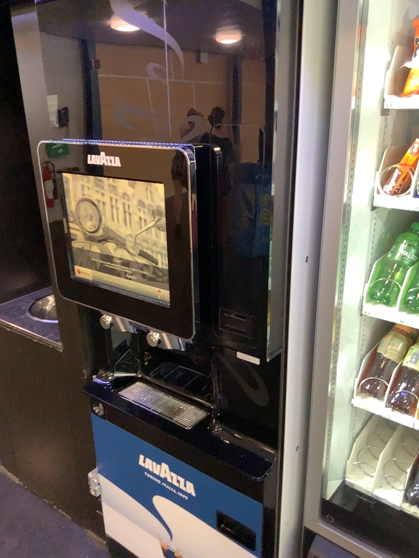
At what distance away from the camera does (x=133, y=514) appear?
1.49 meters

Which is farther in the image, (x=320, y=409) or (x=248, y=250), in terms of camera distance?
(x=320, y=409)

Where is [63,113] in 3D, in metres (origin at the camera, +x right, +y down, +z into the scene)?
(-0.36, -0.40, 1.16)

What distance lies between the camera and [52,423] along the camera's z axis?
1.74 m

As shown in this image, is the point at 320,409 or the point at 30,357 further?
the point at 30,357

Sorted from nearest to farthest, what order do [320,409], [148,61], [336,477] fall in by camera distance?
[148,61], [320,409], [336,477]

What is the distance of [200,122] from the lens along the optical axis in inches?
35.8

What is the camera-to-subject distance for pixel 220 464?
1.15 meters

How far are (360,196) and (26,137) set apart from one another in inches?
51.2

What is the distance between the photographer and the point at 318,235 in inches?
40.3

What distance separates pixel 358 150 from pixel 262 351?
487 mm

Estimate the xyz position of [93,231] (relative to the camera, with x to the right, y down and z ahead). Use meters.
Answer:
(-0.28, -0.10, 1.15)

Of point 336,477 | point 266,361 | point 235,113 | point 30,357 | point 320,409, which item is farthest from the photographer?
point 30,357

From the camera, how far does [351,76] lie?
869 mm

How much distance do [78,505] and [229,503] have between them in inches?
36.3

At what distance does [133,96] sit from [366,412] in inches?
40.8

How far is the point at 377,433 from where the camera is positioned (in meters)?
1.48

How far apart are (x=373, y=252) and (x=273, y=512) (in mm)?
733

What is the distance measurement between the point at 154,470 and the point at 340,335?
0.67 metres

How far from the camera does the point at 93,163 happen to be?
1.04 metres

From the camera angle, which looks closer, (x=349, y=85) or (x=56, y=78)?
(x=349, y=85)

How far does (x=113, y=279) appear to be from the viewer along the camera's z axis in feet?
3.82

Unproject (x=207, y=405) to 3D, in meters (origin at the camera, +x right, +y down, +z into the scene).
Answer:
(0.00, 0.36, 1.27)
